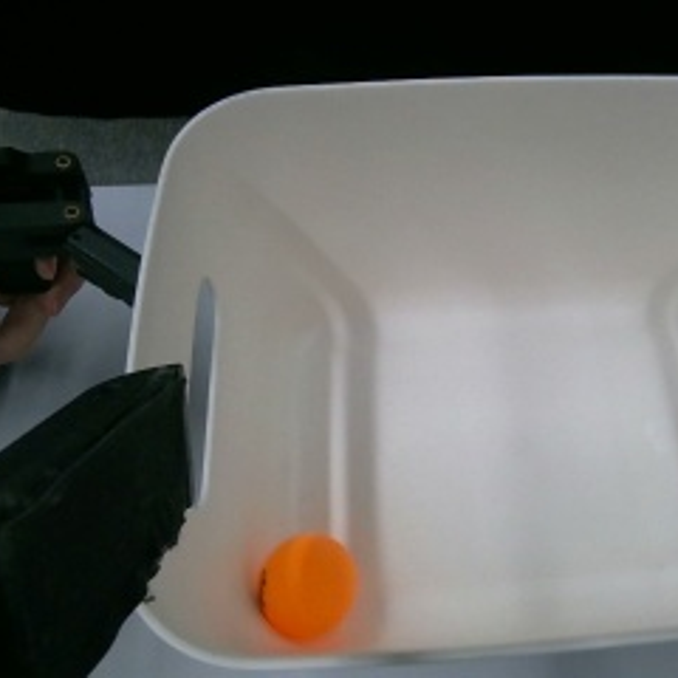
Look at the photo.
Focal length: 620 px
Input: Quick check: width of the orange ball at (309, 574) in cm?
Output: 3.9 cm
